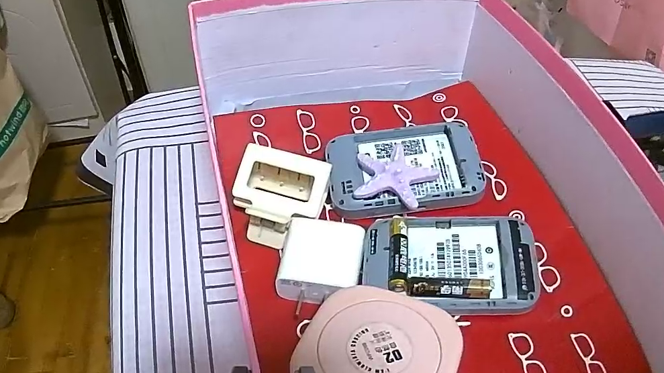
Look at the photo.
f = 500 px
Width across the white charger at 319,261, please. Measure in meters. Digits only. 0.043
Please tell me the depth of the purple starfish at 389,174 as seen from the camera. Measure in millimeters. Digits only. 289
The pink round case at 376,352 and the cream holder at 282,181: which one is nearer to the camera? pink round case
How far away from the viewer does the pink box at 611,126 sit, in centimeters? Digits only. 21.0
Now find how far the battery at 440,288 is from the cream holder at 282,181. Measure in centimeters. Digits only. 10.9
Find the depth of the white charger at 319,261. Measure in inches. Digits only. 10.3
